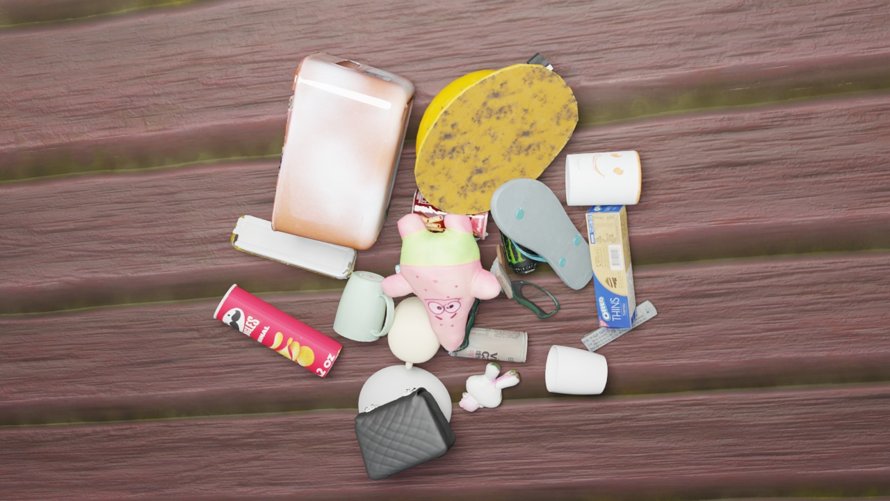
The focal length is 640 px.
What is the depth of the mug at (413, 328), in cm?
110.4
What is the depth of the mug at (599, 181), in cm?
98.8
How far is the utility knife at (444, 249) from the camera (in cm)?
109.0
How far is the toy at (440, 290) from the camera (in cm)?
100.7
